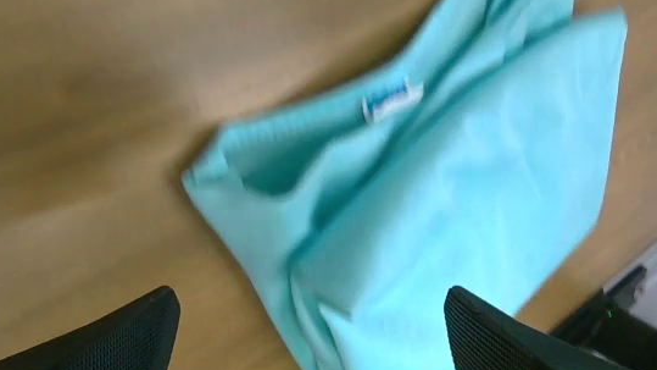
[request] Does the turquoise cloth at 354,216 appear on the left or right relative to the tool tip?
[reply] Right
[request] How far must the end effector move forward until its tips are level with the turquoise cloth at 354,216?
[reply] Approximately 5.8 centimeters
